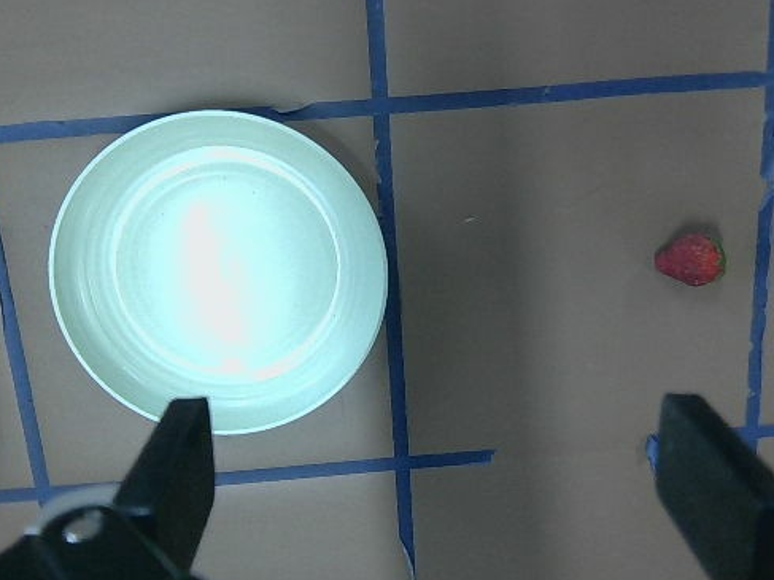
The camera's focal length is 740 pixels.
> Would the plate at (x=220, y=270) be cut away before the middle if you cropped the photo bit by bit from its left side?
yes
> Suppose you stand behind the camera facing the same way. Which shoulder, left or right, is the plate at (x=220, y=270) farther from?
right
